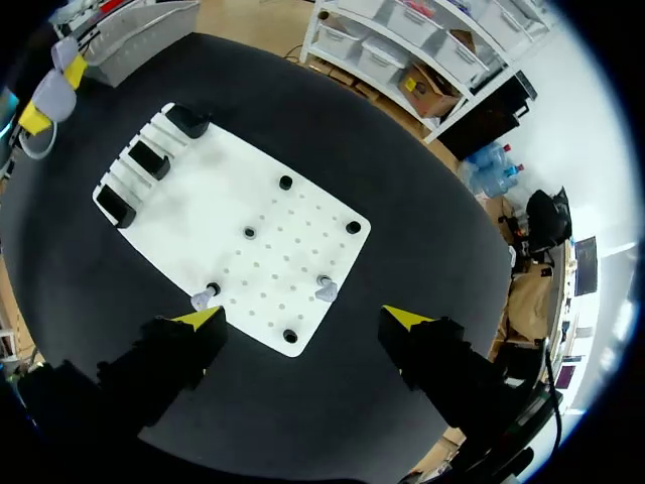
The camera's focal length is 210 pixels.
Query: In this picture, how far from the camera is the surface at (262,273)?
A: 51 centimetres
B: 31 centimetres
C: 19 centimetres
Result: C: 19 centimetres
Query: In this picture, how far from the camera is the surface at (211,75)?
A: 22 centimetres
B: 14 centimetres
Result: A: 22 centimetres
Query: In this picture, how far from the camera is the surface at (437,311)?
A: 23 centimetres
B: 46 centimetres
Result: A: 23 centimetres
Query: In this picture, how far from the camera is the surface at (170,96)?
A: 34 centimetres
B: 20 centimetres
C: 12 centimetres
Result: B: 20 centimetres
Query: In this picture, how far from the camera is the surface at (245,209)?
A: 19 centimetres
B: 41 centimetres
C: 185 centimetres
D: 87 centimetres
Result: A: 19 centimetres
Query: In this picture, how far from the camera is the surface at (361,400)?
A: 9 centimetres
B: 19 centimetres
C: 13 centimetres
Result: B: 19 centimetres
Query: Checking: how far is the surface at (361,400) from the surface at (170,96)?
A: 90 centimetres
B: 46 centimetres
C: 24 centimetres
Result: B: 46 centimetres
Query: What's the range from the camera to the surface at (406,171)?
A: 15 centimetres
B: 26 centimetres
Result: B: 26 centimetres
